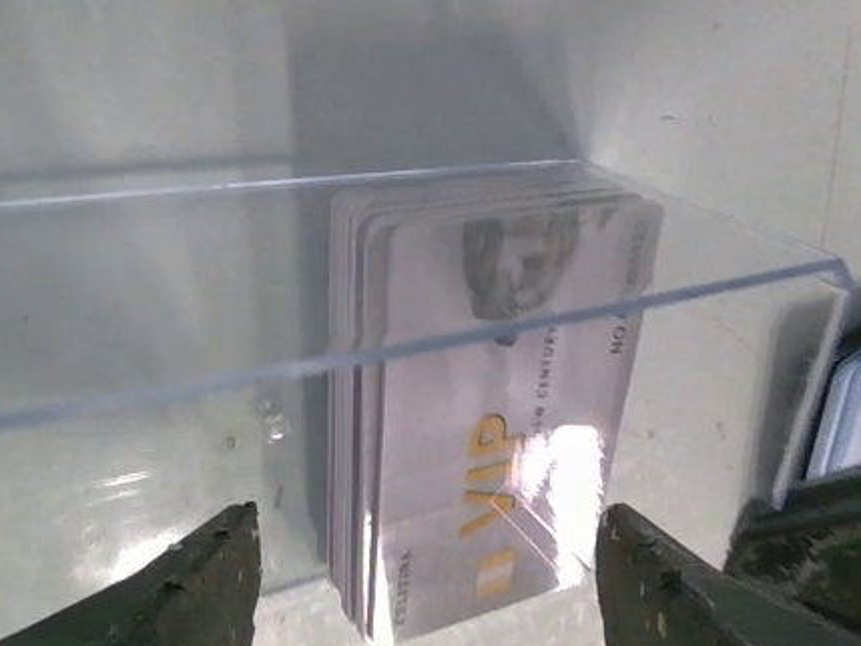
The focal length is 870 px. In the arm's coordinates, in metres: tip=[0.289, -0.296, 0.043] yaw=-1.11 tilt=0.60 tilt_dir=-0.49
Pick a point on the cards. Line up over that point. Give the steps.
Cards: pixel (492, 394)
Where the gripper would land: (400, 498)
Gap right in the image ~ 0.019 m
Gap up in the image ~ 0.017 m
Image right, in the arm's axes = (cos(yaw), sin(yaw)) = (cos(-1.11), sin(-1.11)) = (0.445, -0.896)
Image up, in the arm's axes = (-sin(yaw), cos(yaw)) = (0.896, 0.445)
Move = gap right * image right + gap up * image up = 0.019 * (0.445, -0.896) + 0.017 * (0.896, 0.445) = (0.024, -0.009) m
Target = tip + move = (0.289, -0.296) + (0.024, -0.009) = (0.313, -0.305) m
Distance to move = sqrt(0.024**2 + (-0.009)**2) = 0.026 m
Lined up before moving (within 0.02 m)? 0.026 >= 0.02, so no
